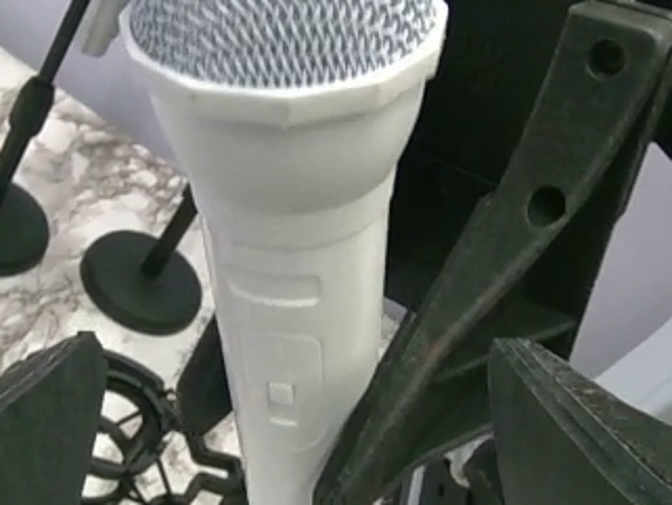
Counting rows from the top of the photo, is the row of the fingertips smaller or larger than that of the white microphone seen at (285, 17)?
larger
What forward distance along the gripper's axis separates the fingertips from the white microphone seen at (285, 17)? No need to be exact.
0.01 m
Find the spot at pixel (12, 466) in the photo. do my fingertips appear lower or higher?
higher
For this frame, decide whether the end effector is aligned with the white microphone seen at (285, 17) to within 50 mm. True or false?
false
